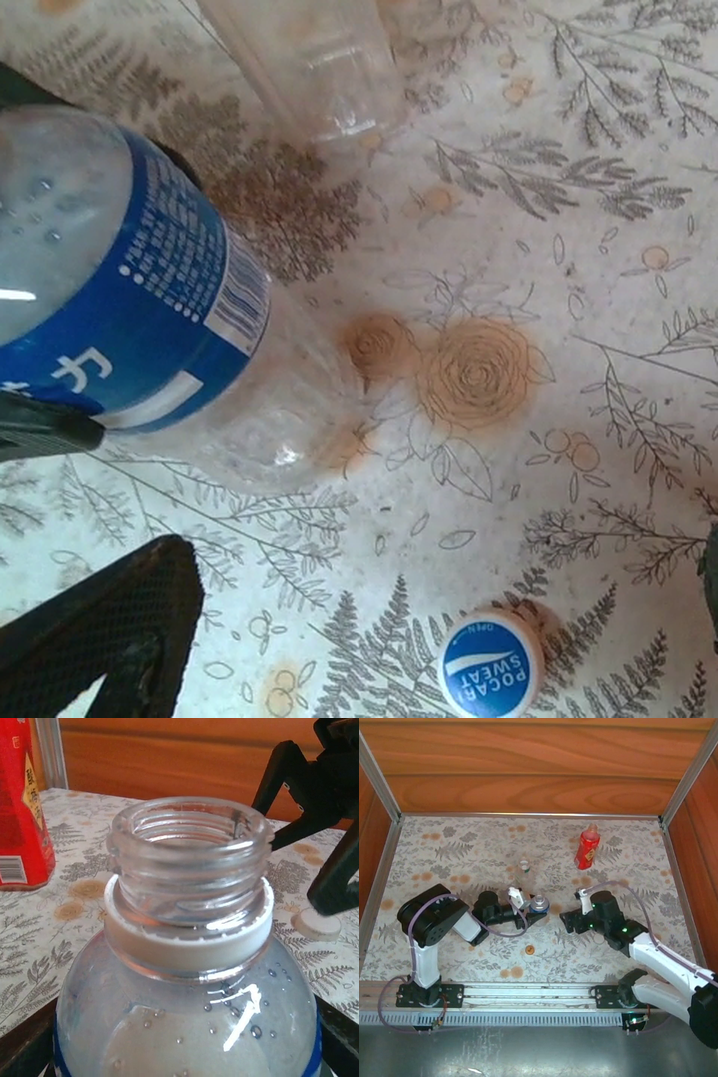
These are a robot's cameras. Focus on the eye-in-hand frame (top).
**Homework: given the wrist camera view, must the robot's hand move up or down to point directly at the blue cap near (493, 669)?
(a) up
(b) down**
(b) down

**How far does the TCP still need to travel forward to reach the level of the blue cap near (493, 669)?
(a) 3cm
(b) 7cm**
(a) 3cm

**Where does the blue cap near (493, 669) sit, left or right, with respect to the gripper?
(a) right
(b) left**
(a) right

